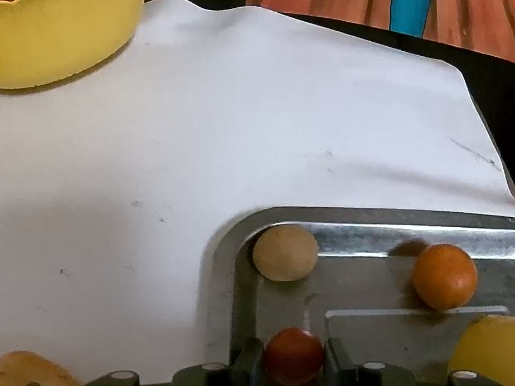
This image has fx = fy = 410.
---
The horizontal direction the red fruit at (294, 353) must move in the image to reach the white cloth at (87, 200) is left.
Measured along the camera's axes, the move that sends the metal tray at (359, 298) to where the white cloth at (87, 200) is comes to 151 millimetres left, 52 millimetres up and 16 millimetres forward.
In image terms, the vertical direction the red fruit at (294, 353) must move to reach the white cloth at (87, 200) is up.
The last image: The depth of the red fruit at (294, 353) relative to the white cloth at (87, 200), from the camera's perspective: closer.
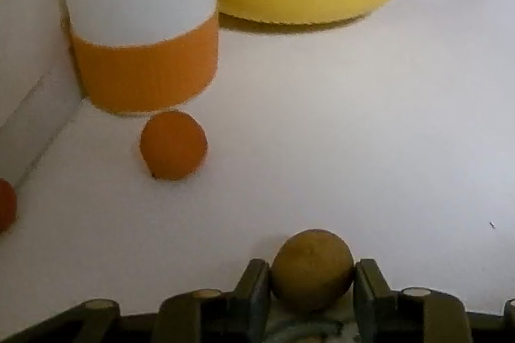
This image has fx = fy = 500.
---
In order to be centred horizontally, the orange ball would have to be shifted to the right.
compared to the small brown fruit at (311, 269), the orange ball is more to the left in this shot.
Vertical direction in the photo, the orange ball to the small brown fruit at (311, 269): down.
